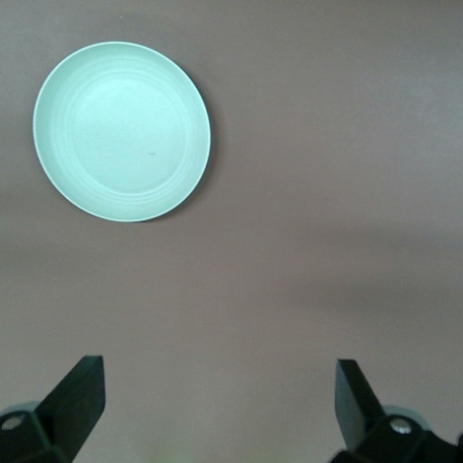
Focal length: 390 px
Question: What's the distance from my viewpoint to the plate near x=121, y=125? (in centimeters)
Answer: 51.9

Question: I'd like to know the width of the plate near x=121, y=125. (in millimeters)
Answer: 225

